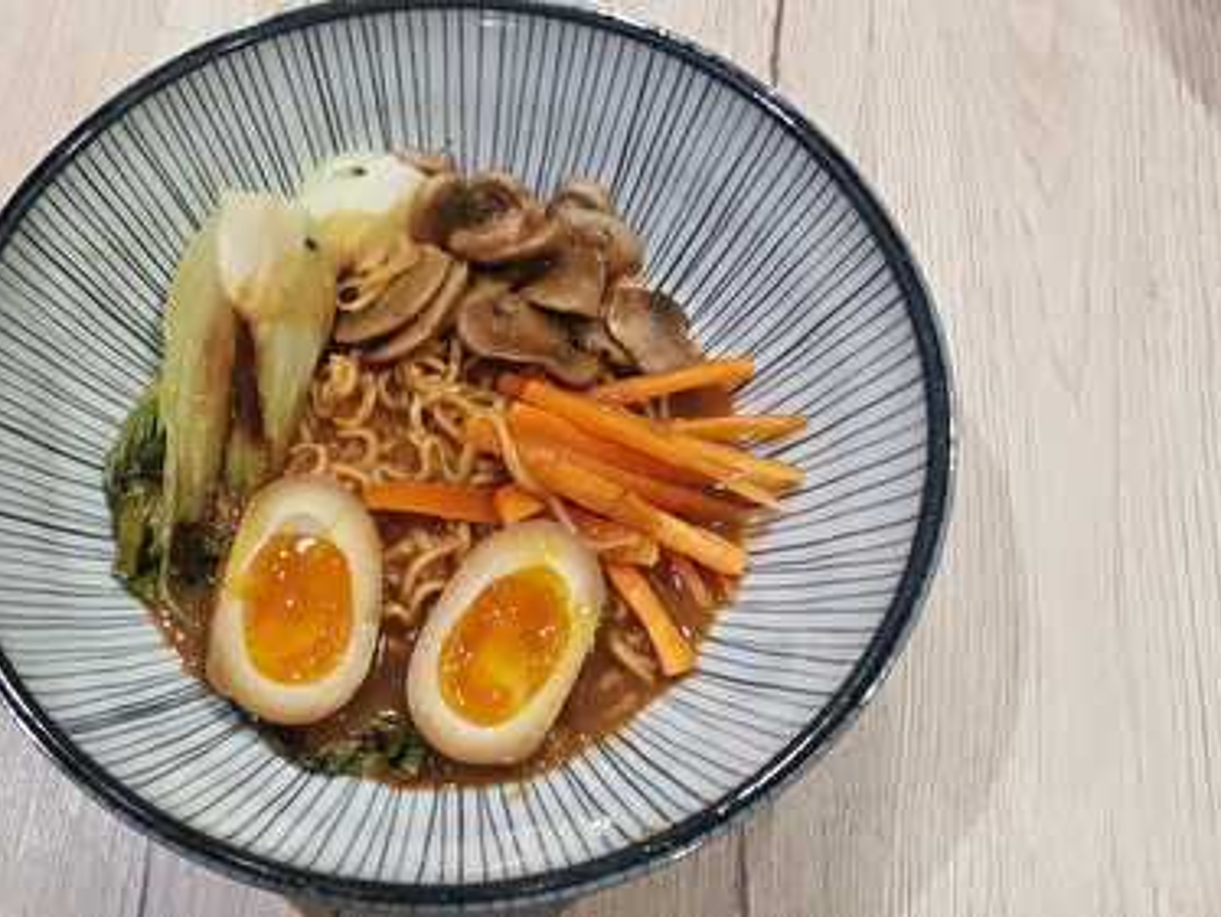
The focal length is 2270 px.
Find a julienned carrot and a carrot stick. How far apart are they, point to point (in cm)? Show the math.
Julienned carrot: pixel (664, 445), depth ≈ 50.4 cm
Carrot stick: pixel (608, 465), depth ≈ 50.8 cm
Offset in the image plane ≈ 1.3 cm
Depth offset = 50.8 − 50.4 = 0.4 cm
Total distance = √(offset in the image plane² + depth offset²) = √(1.3² + 0.4²) = 1.4 cm
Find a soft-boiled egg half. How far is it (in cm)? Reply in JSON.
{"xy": [298, 602], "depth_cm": 49.5}
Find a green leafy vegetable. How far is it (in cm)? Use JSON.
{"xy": [194, 386], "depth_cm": 52.1}
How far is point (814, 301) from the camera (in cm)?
51.8
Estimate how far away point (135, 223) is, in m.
0.534
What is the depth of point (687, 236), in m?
0.545
